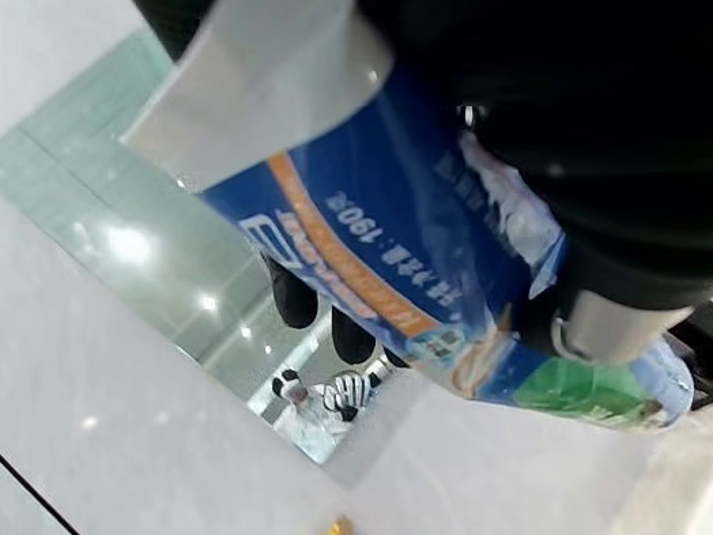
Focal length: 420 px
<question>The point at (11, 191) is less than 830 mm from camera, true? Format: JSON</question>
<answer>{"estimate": true}</answer>
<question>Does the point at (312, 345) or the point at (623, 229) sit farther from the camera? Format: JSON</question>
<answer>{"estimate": "point at (312, 345)"}</answer>
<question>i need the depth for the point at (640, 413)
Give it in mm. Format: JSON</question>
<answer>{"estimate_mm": 148}</answer>
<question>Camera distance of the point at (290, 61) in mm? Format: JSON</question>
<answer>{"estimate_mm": 62}</answer>
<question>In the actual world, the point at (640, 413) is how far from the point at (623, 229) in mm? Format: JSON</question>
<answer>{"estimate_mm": 124}</answer>
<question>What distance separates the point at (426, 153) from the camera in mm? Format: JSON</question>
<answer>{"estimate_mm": 76}</answer>
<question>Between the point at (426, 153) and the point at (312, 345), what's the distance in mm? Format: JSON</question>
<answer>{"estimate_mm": 436}</answer>
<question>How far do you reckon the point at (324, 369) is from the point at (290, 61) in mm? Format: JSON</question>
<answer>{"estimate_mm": 454}</answer>
